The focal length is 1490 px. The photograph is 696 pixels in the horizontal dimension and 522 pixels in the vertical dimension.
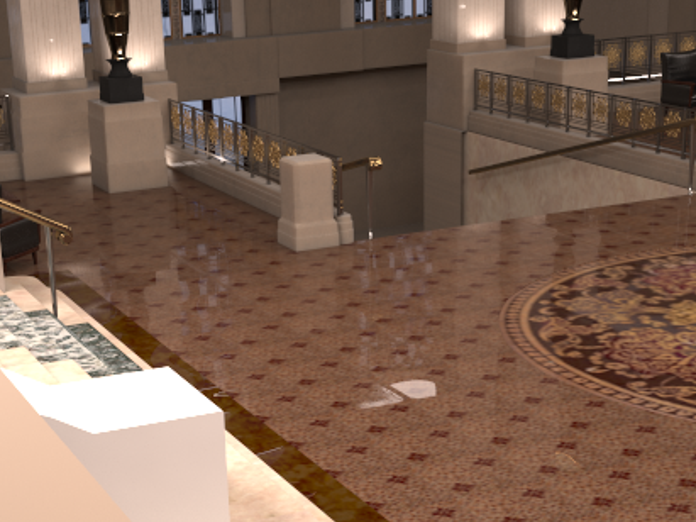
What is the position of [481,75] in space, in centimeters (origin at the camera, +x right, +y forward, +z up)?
(172, 2005, 236)

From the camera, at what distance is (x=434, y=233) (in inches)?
573

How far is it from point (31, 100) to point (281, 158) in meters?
4.82

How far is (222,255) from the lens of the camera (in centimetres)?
1394

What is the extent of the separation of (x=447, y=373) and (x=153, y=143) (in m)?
7.59

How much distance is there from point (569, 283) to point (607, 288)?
13.2 inches

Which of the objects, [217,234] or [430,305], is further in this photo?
[217,234]

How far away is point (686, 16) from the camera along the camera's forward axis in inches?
939

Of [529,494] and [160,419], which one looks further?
[529,494]

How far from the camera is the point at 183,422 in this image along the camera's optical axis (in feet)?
23.7

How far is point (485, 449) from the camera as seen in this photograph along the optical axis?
29.3 feet

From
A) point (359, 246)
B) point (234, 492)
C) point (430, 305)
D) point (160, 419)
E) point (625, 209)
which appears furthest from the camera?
point (625, 209)

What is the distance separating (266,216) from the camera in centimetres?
1553

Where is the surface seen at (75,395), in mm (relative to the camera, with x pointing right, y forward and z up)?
(-1396, 7569, -683)

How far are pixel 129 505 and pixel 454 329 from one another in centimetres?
467

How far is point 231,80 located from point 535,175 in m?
8.47

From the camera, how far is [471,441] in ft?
29.8

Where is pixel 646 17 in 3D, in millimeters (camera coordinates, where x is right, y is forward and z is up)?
(4714, 24869, 3790)

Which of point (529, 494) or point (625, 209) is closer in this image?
point (529, 494)

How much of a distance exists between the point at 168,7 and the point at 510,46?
7.57m

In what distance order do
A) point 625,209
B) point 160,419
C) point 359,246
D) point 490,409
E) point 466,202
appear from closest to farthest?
point 160,419 → point 490,409 → point 359,246 → point 625,209 → point 466,202

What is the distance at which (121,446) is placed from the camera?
709 cm

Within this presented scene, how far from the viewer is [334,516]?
802 centimetres
